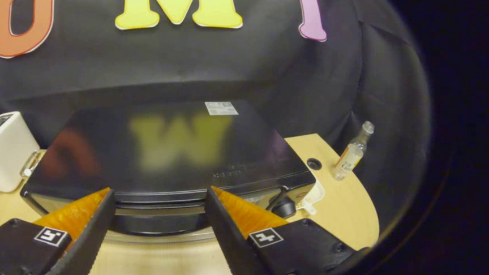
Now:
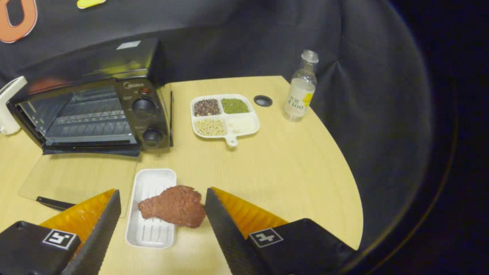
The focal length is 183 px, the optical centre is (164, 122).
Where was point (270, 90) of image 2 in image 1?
[316, 152]
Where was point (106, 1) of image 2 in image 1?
[156, 26]
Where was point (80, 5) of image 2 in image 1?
[119, 24]
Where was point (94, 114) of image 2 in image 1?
hidden
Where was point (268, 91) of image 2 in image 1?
[315, 154]
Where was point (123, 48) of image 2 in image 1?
[218, 114]
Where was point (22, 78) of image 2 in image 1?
[18, 116]
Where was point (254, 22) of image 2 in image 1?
[301, 77]
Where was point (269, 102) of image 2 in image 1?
[318, 165]
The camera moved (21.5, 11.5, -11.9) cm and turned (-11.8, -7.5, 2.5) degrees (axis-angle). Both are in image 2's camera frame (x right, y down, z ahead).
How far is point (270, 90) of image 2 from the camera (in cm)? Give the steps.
In image 1: (316, 152)
Lens distortion: too large to triangulate
Depth by eye ~ 49.4 cm
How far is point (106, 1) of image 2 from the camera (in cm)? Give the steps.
In image 1: (156, 26)
Lens distortion: too large to triangulate
Depth by eye ~ 46.7 cm
